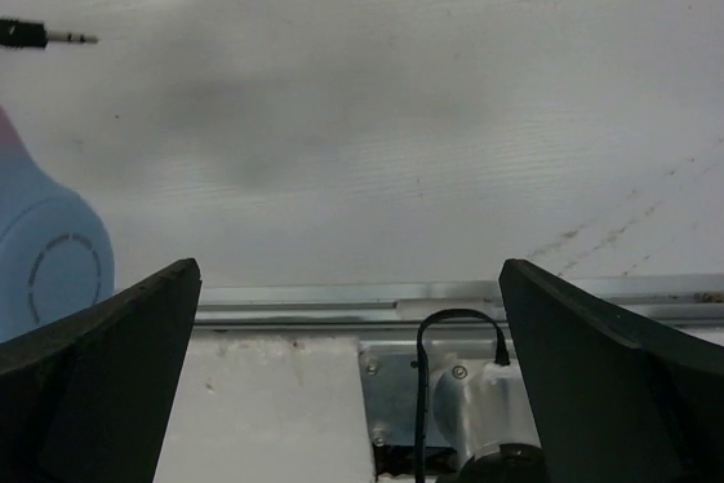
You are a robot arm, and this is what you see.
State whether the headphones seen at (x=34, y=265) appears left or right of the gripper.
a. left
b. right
a. left
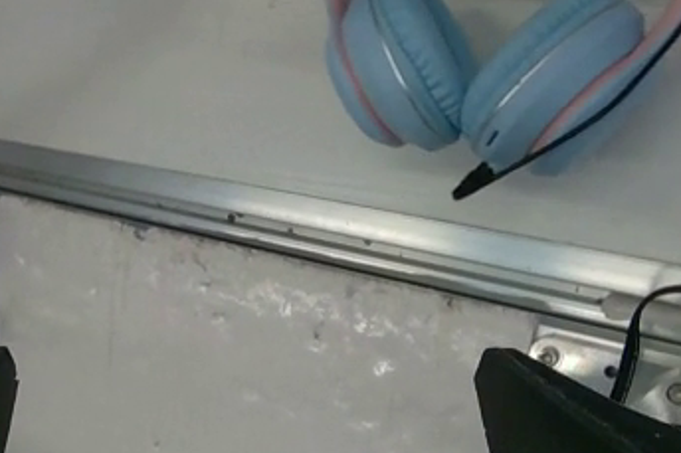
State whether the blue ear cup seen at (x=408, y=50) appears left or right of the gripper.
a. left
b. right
b. right
